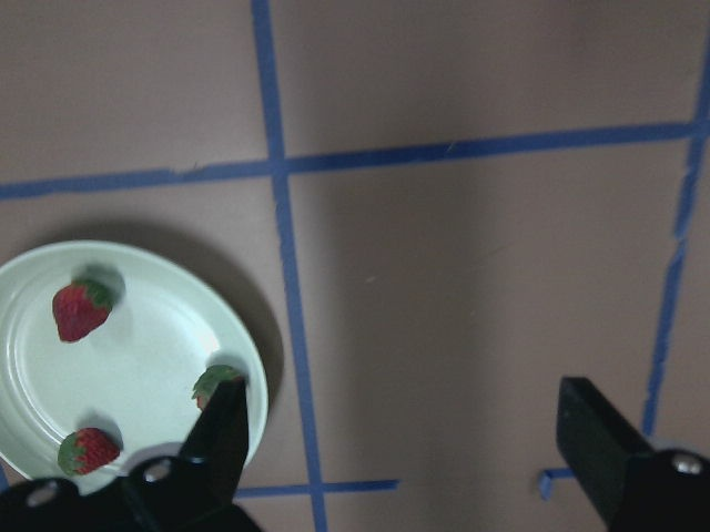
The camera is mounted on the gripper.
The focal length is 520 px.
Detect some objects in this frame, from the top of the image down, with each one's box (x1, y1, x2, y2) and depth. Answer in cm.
white plate: [0, 241, 268, 493]; 34.0 cm
red strawberry: [52, 278, 113, 342]; 30.3 cm
red strawberry: [192, 365, 241, 410]; 32.2 cm

